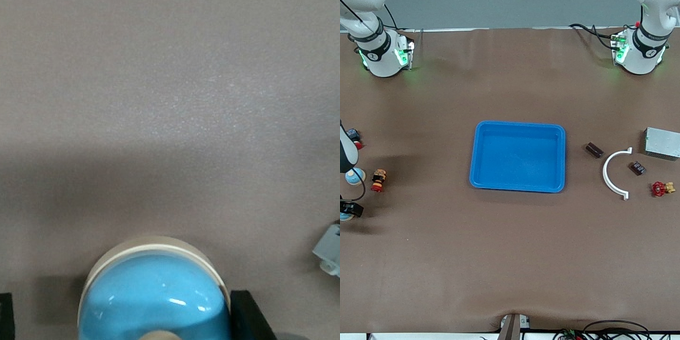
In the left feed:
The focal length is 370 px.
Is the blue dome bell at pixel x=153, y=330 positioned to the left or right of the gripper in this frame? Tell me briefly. Right.
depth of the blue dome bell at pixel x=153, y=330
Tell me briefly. The blue dome bell at pixel x=153, y=330 sits about 12.3 centimetres away.
